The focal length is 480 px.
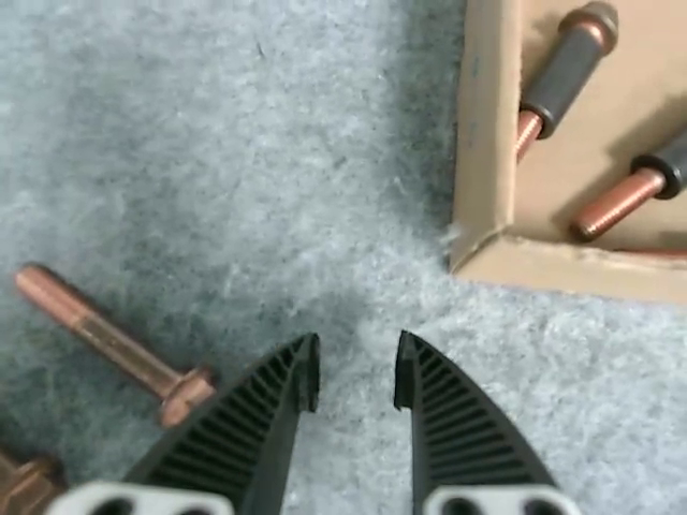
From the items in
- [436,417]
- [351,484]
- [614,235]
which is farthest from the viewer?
[614,235]

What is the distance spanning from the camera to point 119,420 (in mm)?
142

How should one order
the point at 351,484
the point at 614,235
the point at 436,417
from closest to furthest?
the point at 436,417
the point at 351,484
the point at 614,235

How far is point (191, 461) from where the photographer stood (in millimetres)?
81

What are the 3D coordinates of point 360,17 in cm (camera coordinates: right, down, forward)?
(0.1, -9.0, 18.2)

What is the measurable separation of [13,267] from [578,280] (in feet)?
0.558

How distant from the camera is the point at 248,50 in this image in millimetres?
177

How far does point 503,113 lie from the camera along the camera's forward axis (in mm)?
114

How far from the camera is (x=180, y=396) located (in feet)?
0.428

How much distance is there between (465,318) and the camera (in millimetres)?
153

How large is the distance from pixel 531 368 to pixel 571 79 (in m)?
0.094

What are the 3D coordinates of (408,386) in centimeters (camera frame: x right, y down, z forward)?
(1.2, 3.1, 11.6)

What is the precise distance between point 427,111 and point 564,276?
76mm

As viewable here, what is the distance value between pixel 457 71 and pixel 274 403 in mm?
135

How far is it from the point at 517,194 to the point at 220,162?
101 mm

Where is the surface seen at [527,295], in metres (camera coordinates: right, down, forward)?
(0.055, 0.012, 0.156)

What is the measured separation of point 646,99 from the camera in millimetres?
175

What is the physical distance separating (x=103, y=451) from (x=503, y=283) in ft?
0.425

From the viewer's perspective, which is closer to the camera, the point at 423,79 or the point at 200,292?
the point at 200,292

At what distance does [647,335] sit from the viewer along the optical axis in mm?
153

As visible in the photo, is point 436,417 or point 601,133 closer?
point 436,417

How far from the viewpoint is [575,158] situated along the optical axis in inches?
6.59

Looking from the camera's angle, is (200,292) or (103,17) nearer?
(200,292)
